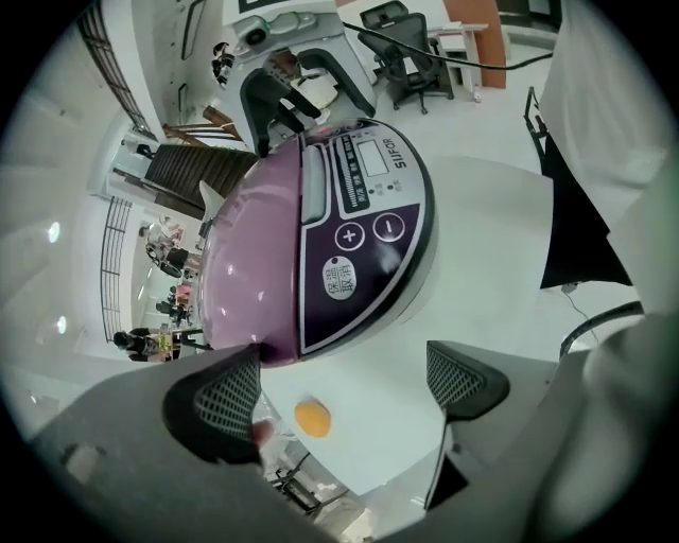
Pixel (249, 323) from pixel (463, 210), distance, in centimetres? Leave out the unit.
32.7
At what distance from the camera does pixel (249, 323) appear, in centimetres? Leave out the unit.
8.6
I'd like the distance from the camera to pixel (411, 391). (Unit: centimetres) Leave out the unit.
21.3
